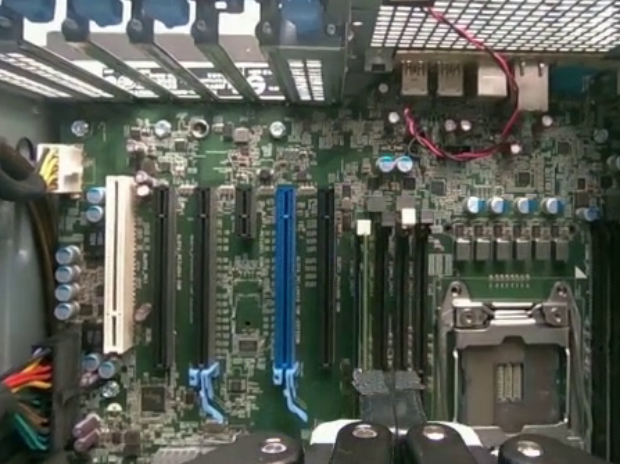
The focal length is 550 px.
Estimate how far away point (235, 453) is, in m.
0.09
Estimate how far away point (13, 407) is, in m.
0.23
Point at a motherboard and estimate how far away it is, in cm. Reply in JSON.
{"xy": [280, 254], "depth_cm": 27.4}
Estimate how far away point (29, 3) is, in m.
0.16
